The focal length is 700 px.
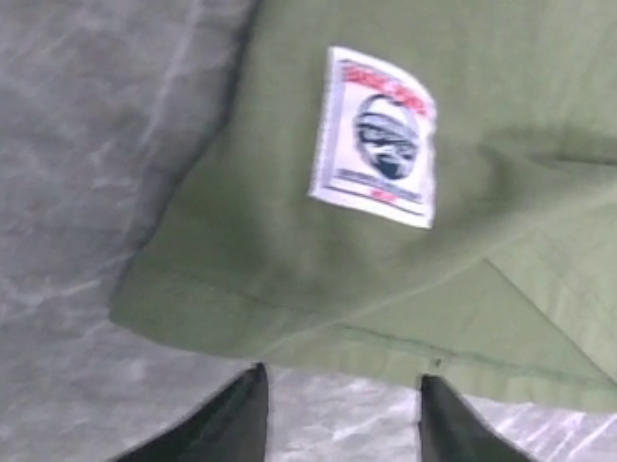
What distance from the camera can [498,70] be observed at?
21.8cm

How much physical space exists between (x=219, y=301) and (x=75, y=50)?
0.075m

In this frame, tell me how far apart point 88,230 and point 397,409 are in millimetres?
153

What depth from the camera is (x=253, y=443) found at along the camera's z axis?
0.413 feet

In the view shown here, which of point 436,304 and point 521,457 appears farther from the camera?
point 436,304

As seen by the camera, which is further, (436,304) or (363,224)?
(436,304)

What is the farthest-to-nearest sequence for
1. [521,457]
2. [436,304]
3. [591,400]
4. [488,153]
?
[591,400], [436,304], [488,153], [521,457]

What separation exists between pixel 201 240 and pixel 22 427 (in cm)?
7.6

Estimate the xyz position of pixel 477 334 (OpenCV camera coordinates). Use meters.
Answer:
(0.070, 0.043, 0.280)

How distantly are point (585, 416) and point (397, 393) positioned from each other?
0.505 feet

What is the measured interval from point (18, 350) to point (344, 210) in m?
0.094

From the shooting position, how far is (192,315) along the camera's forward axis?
0.203 meters

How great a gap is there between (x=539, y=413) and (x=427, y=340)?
0.113 meters

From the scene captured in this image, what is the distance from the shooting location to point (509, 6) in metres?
0.208

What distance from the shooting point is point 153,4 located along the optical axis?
164mm

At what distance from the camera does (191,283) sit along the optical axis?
0.198m

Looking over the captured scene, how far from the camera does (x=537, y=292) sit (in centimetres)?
28.5

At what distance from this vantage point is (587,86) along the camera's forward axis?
0.239 meters

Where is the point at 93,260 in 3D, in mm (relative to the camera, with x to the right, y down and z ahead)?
(-56, 8, 187)

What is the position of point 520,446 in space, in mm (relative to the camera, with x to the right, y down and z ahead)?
(110, 113, 346)

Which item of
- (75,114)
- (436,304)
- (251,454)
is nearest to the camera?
(251,454)

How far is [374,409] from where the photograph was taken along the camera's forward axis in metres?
0.273

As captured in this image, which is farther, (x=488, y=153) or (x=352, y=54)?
(x=488, y=153)
